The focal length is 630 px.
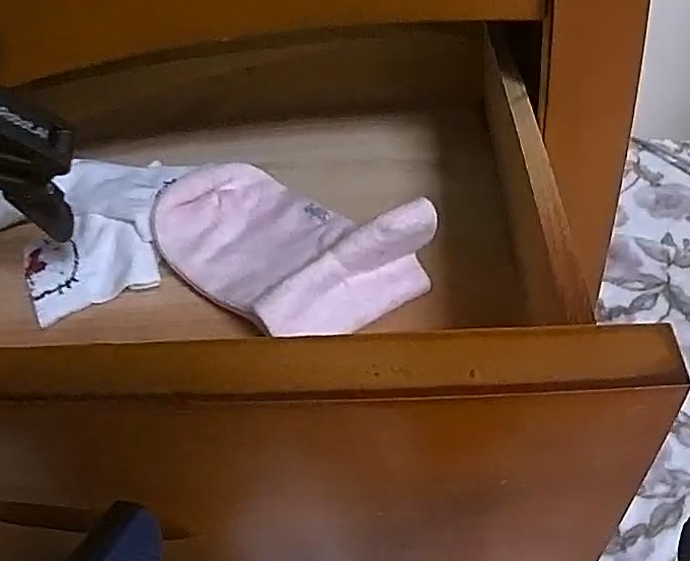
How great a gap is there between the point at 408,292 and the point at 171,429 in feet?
0.497

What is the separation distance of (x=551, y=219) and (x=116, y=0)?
8.84 inches

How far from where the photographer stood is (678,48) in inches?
23.16

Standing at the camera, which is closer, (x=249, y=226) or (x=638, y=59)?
(x=638, y=59)

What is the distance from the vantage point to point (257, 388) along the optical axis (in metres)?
0.135

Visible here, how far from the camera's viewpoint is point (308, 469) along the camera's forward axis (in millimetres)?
154

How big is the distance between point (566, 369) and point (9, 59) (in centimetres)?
31.3

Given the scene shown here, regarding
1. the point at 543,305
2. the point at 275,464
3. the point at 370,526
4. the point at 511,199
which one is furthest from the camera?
the point at 511,199

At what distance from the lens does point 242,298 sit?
0.276 meters

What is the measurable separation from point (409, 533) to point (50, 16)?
28.6 cm

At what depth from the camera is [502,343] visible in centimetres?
13.3

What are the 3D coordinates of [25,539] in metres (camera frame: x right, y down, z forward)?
(-0.135, 0.103, 0.217)

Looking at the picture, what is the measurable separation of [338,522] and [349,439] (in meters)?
0.048

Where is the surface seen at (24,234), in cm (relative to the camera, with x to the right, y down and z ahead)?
(-20.8, -3.2, 36.5)

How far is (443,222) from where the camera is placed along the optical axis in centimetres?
32.1

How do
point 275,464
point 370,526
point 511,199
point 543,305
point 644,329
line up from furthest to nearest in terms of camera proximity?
point 511,199 > point 543,305 > point 370,526 > point 275,464 > point 644,329

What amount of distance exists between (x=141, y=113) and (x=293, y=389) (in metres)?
0.352

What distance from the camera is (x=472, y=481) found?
0.504 feet

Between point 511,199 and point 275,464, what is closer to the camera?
point 275,464

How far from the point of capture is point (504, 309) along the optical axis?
0.270 metres

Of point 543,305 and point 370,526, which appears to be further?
point 543,305

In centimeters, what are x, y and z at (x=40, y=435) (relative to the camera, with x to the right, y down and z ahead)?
(-8.6, 4.1, 15.5)

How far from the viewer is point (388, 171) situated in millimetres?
360
